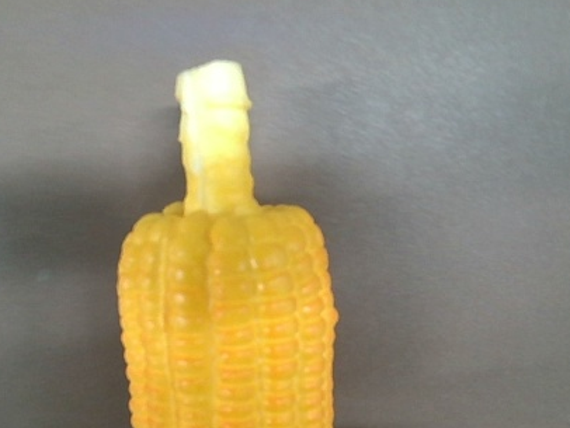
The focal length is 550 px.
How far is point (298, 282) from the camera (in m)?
0.12
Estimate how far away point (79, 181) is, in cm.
15.1
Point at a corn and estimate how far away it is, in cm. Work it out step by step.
Location: (225, 296)
Endpoints: (122, 337), (333, 337)
Apparent size = 333 - 122 = 211 px
Physical size ≈ 4.7 cm
Distance from the camera = focal length * physical size / apparent size = 550 * 4.7 / 211 = 12.3 cm
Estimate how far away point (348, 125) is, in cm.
15.1
